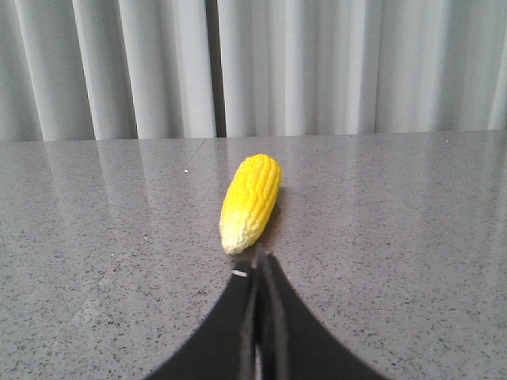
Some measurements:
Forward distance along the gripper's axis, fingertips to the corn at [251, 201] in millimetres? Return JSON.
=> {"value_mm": 222}
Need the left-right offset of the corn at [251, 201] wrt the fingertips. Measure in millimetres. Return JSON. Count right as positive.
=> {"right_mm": -4}
